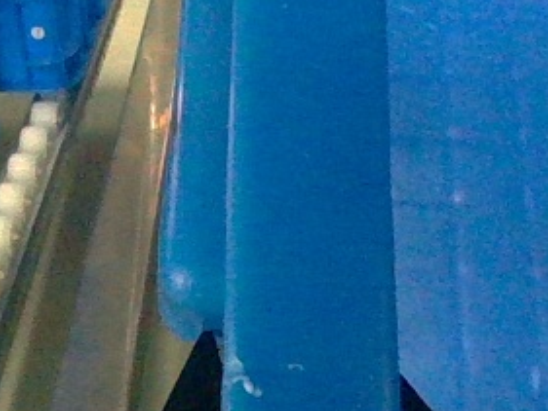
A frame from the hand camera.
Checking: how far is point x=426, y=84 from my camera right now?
0.255 metres.
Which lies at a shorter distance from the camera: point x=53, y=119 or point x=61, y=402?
Point x=61, y=402.
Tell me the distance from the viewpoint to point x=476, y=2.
0.264 metres.
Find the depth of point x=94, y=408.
0.451 metres.
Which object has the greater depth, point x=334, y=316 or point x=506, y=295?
Point x=506, y=295.
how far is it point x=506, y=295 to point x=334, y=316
0.175 metres.
